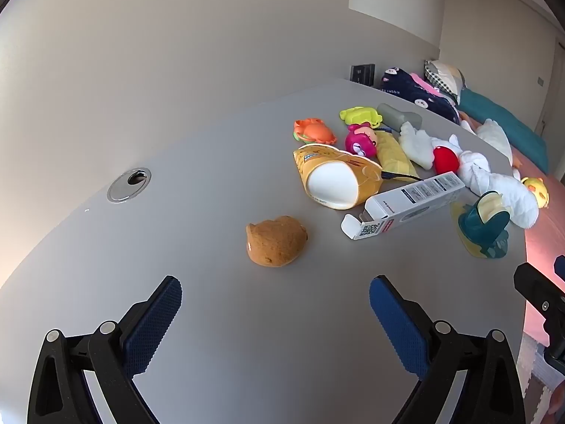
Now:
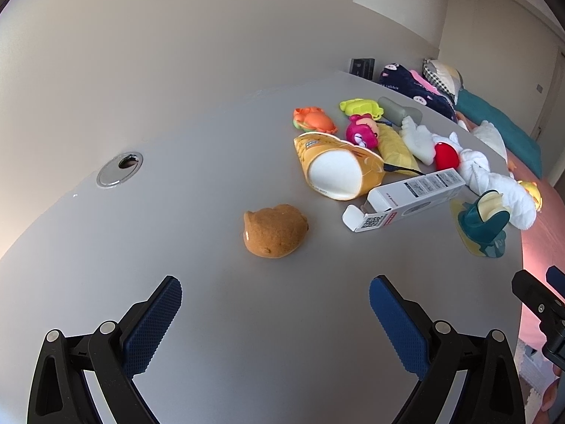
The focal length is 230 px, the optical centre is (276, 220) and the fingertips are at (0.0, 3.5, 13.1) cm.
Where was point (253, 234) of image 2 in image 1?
[255, 245]
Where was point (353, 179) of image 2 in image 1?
[349, 189]
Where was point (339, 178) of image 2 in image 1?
[336, 189]
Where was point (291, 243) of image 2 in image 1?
[290, 252]
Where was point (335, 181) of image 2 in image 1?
[333, 191]
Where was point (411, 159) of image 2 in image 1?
[408, 165]
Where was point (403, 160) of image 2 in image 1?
[401, 167]
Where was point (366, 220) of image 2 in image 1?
[363, 228]
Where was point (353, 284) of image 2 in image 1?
[353, 289]
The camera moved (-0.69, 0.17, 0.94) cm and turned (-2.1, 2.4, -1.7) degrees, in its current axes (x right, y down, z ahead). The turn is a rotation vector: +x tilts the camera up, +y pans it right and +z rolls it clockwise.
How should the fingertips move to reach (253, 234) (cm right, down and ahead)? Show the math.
In image 1: (255, 245)
Lens distortion: small
Corrected for the turn = (255, 245) rotated by (2.1, -2.4, 1.7) degrees = (245, 236)
Shift in x = 245 - 253 = -8 px, too small to triangulate
Depth by eye ≈ 14.2 cm
Right of the camera = (x - centre x) · depth / focal length = (253 - 276) · 14.2 / 230 = -1.4 cm
Down from the camera = (y - centre y) · depth / focal length = (234 - 220) · 14.2 / 230 = 0.9 cm
Offset = (right, down, depth) - fingertips = (-1.4, 0.9, 14.2) - (0.0, 3.5, 13.1) = (-1.4, -2.6, 1.1) cm
Between the fingers? no
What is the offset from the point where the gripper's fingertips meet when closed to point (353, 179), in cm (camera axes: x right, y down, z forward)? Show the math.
In image 1: (349, 189)
Lens distortion: small
Corrected for the turn = (349, 189) rotated by (2.1, -2.4, 1.7) degrees = (340, 183)
Shift in x = 340 - 353 = -13 px
Pixels from centre = 340 - 276 = 64 px
Depth = (focal length · move right - pixels from centre · move ahead) / shift = (230 · (-0.69) - 64 · 0.94) / (-13) = (-158.7 - 60.16) / (-13) = -218.86 / (-13) = 16.8 cm
Right of the camera ≈ 5.9 cm
Down from the camera ≈ -3.1 cm
Offset = (right, down, depth) - fingertips = (5.9, -3.1, 16.8) - (0.0, 3.5, 13.1) = (5.9, -6.6, 3.7) cm
Between the fingers? no
